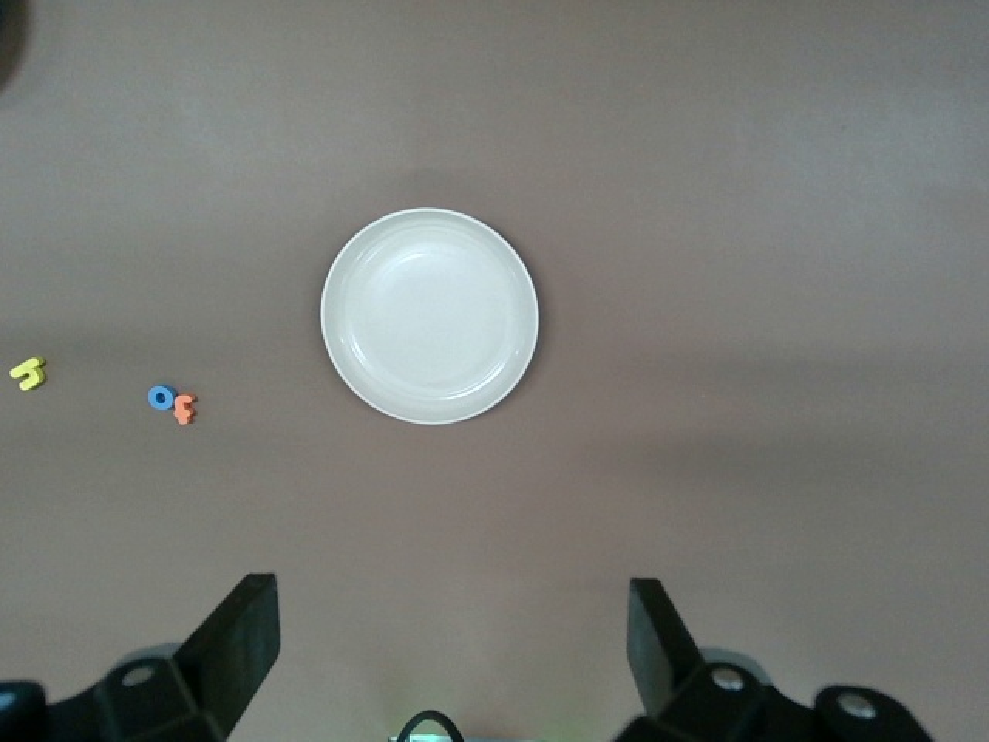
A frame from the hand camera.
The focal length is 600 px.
By how much should the gripper move forward to bring its tips level with the beige plate at [430, 316]?
a: 0.412 m
b: 0.101 m
c: 0.831 m
d: 0.204 m
a
The beige plate at [430, 316] is on the left or the right of the end effector?
a: right
b: left
b
How far above or below the gripper's pointing line does the beige plate at [430, 316] sit in the in-hand camera?
a: 0.067 m down
b: 0.067 m up
b
